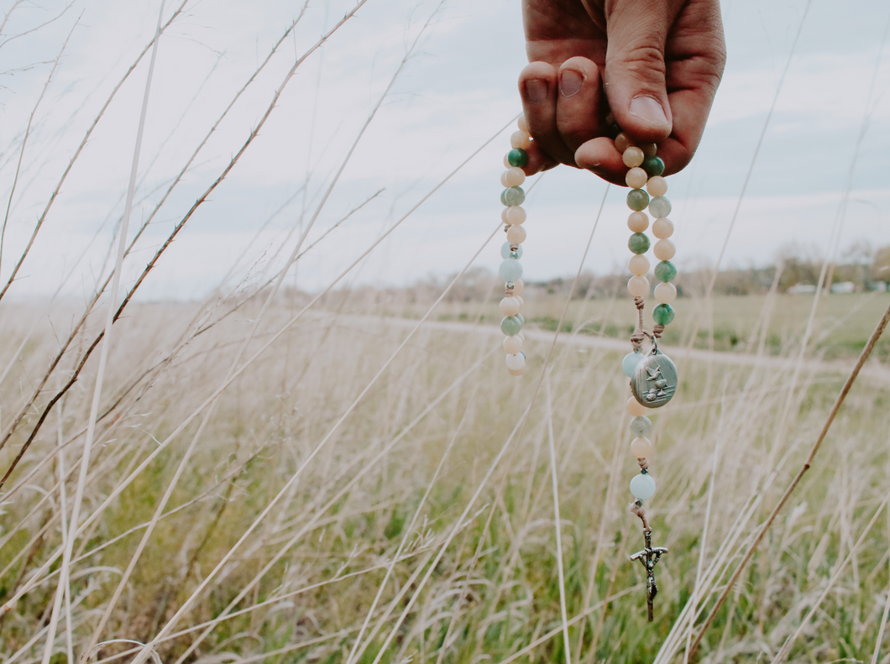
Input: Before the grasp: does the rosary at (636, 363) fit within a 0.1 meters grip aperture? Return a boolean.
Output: true
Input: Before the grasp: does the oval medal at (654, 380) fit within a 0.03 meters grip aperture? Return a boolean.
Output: true
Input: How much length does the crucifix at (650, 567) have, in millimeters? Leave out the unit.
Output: 35
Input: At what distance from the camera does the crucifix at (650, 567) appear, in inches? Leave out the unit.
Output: 10.5
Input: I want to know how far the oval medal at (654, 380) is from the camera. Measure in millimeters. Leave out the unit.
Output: 270
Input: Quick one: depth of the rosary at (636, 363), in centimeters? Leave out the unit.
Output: 27.9
